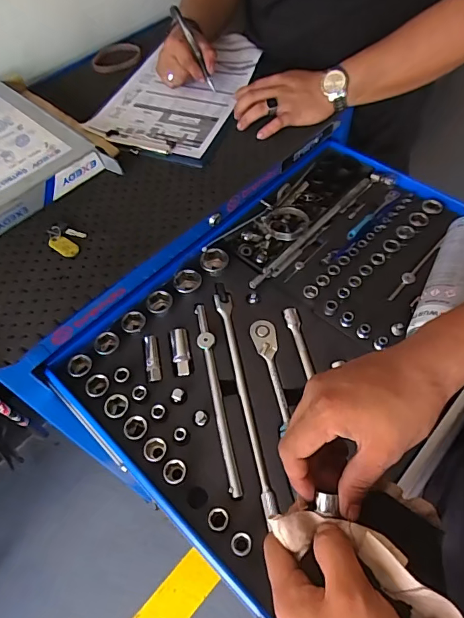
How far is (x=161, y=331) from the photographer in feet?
1.878

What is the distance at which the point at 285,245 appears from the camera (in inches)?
25.41

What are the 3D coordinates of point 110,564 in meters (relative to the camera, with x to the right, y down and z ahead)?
(-0.338, 0.712, 1.223)

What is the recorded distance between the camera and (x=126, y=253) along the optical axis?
54.1cm

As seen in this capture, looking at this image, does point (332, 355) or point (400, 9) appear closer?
point (332, 355)

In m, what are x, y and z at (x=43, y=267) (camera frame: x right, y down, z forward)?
(-0.232, -0.051, 0.532)

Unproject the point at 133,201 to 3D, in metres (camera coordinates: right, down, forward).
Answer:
(-0.136, -0.149, 0.595)

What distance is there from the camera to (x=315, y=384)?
1.076 feet

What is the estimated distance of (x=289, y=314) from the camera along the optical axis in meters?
0.575

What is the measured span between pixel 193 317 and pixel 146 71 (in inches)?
18.31

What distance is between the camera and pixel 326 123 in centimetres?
67.2

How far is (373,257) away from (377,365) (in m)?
0.325

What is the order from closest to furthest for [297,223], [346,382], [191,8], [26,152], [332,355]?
[346,382], [332,355], [26,152], [297,223], [191,8]

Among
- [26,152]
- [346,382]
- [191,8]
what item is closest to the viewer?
[346,382]

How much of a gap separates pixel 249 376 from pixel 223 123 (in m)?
0.404

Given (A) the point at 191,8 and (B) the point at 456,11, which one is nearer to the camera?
(B) the point at 456,11

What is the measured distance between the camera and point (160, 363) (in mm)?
547

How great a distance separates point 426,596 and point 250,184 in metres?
0.515

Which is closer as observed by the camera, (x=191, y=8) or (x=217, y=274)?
(x=217, y=274)

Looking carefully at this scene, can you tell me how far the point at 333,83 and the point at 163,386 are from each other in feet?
1.636

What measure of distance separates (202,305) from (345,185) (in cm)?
32.7

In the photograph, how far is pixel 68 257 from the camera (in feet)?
1.763

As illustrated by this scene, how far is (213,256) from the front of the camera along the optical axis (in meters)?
0.634
